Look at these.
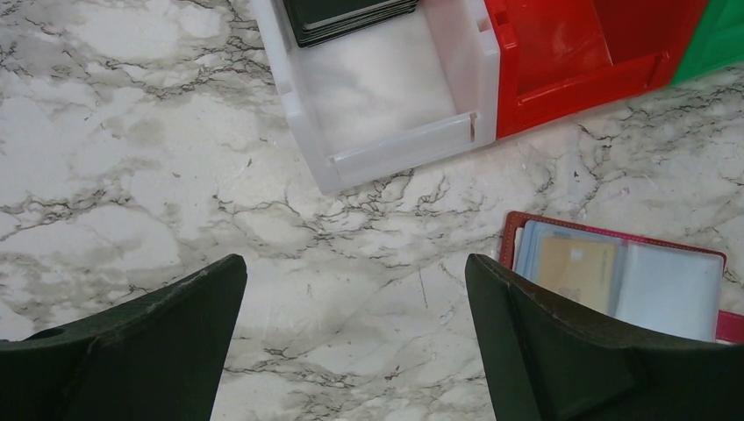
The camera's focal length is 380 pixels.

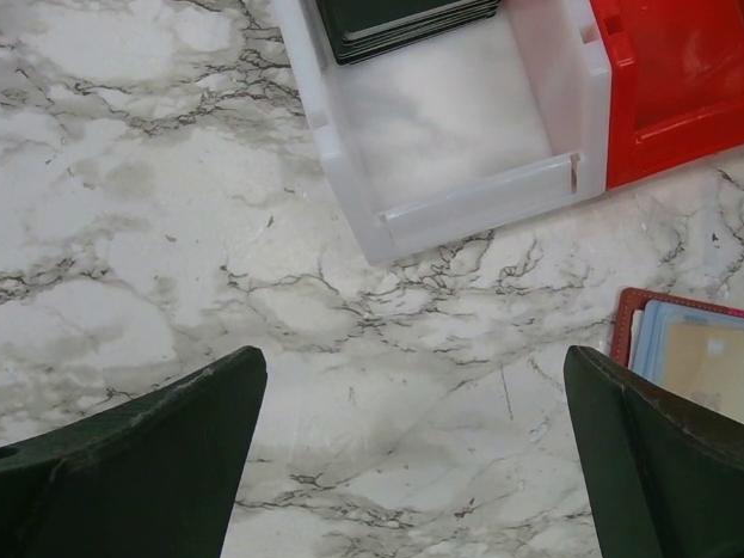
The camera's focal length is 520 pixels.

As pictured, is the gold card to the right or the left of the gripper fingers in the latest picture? right
